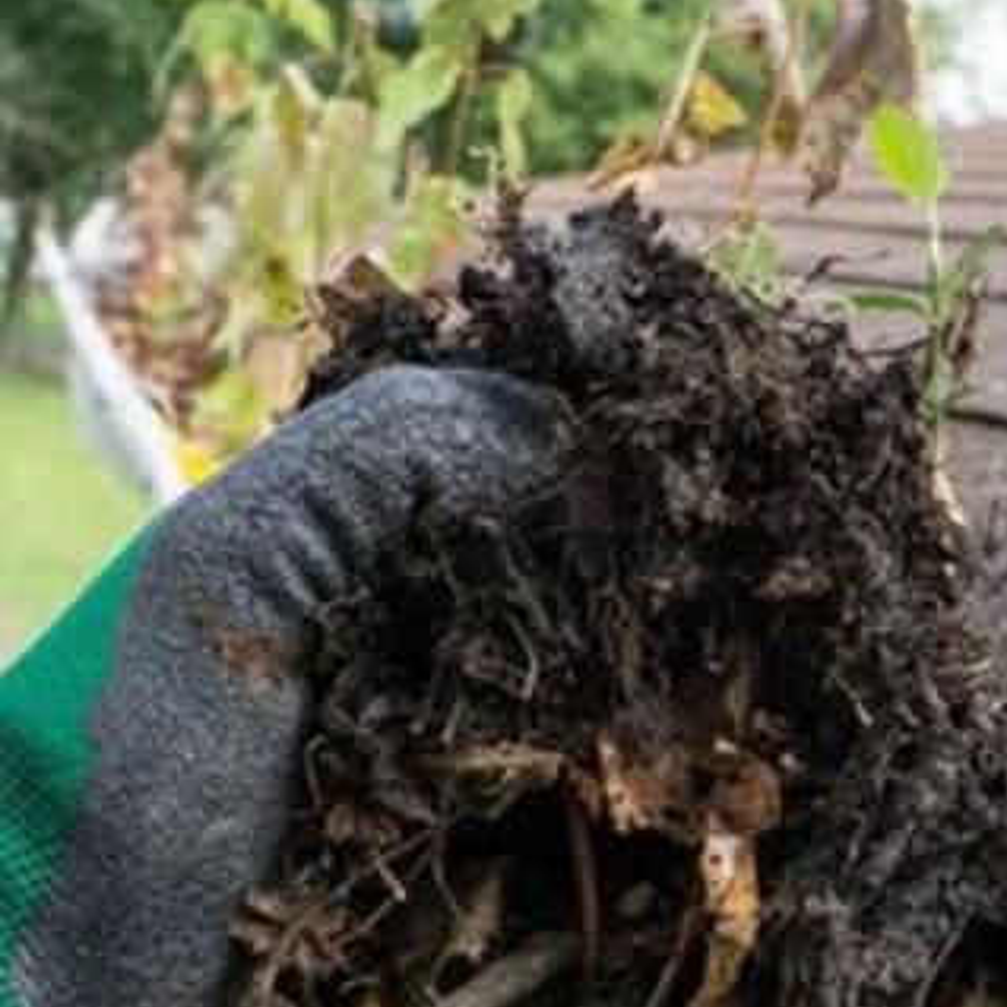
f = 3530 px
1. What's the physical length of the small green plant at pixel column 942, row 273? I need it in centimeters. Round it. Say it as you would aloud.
eight centimetres
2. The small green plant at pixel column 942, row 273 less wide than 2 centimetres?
no
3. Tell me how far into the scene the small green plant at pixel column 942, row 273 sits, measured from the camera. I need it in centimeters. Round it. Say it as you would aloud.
eighty-one centimetres
